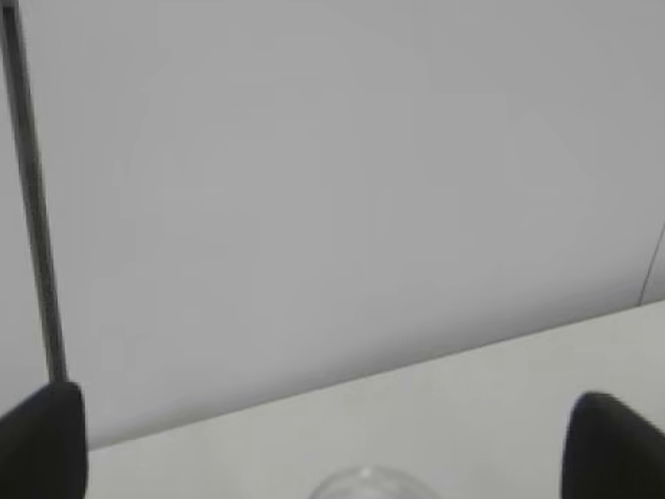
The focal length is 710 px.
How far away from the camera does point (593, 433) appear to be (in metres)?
0.109

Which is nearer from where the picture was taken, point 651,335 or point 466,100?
point 466,100

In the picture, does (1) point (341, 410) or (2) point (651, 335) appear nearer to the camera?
(1) point (341, 410)

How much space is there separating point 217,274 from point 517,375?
7.17 inches

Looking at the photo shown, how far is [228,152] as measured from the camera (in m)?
0.311

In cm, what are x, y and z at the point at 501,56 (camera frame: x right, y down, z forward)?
(8.2, -9.3, 34.3)

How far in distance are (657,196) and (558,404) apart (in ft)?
0.523

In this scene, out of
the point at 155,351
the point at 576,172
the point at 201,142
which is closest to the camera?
the point at 201,142

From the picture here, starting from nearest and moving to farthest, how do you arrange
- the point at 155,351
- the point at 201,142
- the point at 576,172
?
the point at 201,142 → the point at 155,351 → the point at 576,172

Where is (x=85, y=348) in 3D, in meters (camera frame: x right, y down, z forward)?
(-0.114, 0.046, 0.329)

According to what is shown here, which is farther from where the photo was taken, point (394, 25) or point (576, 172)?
point (576, 172)

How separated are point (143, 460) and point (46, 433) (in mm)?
250

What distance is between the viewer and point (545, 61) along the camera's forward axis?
35.6cm

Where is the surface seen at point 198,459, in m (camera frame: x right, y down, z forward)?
(-0.063, 0.099, 0.338)

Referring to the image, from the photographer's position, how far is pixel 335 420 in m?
0.367

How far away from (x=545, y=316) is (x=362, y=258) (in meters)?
0.157

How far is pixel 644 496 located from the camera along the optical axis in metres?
0.095

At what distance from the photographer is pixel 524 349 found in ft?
1.396

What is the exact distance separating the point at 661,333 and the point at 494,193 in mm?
153

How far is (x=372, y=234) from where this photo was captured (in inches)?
14.61

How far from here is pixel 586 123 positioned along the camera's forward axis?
0.392 metres

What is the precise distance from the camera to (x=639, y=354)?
43.1 cm
